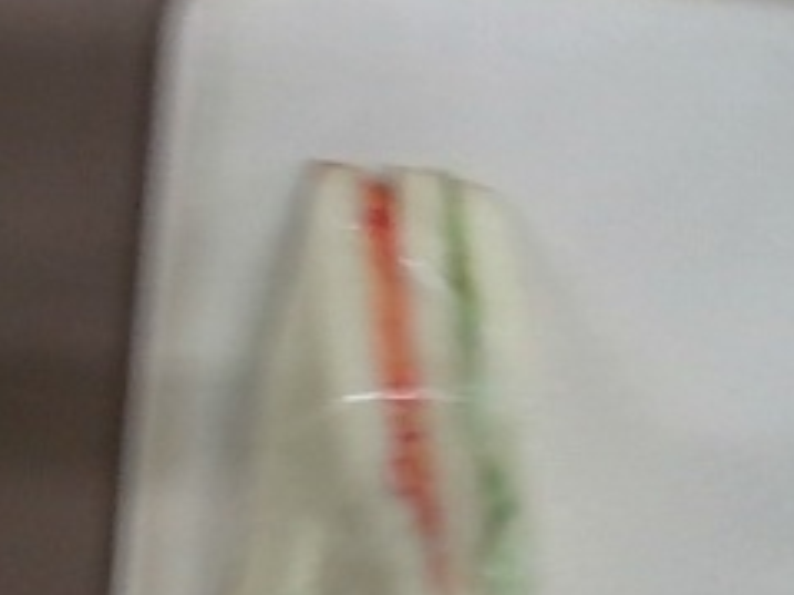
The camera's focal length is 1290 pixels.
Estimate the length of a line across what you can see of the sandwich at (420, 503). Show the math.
Physical size: about 7.3 cm
Endpoints: (248, 483), (528, 516)
Size in pixels = sqrt((528 - 248)^2 + (516 - 483)^2) = 282 px
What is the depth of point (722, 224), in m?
0.323
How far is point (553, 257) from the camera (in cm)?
32.4
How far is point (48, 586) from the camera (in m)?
0.346
